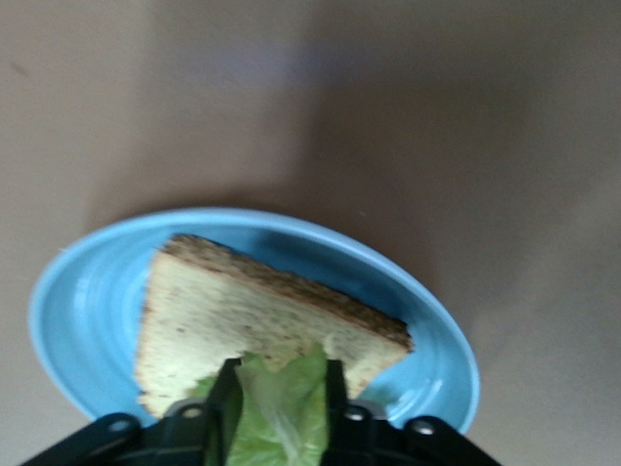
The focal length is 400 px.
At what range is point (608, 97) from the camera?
11.4 cm

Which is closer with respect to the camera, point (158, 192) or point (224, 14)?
point (224, 14)

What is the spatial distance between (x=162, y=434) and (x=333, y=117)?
0.109 metres

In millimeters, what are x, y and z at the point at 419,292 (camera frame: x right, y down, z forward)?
(41, 22, 147)

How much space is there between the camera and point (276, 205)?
0.150 meters

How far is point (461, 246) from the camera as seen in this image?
14.9 centimetres

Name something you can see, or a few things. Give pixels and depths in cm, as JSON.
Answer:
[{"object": "bread", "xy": [236, 319], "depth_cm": 15.3}]

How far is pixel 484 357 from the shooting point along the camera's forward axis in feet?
0.600

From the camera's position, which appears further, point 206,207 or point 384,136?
point 206,207

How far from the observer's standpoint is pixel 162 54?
0.124 meters

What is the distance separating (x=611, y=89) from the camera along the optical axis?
11.2 centimetres

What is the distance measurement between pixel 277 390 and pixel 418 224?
3.16 inches

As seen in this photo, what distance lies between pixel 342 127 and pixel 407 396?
0.445 feet

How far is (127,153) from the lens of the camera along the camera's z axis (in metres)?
0.145

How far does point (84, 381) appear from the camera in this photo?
0.202 metres

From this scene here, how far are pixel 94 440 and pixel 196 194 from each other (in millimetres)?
86

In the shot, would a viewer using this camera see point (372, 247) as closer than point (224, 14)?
No

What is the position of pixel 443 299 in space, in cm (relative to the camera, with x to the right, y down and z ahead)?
(5.6, 2.8, 16.5)
